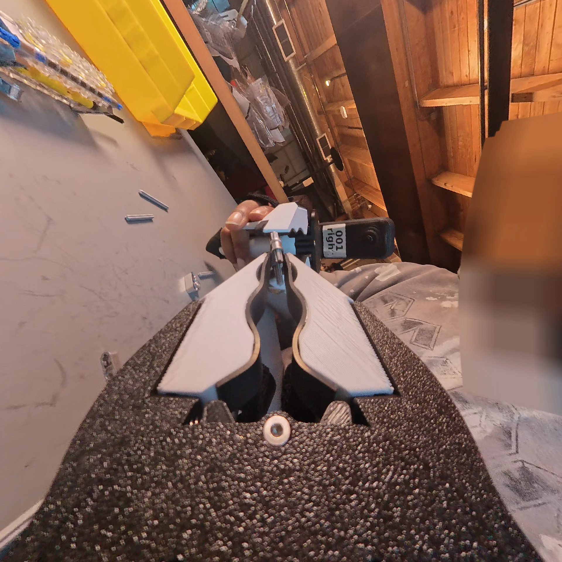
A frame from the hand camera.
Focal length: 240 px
Out of pixel (320, 226) and pixel (449, 98), which is closer in?
pixel (320, 226)
Where along the depth axis is pixel (64, 5), counting from the camera in feet?
1
Depth-wise, how much farther is pixel (552, 58) than pixel (64, 76) in feet?
6
If I'm looking through this camera, how far away is pixel (503, 13) in feet?
6
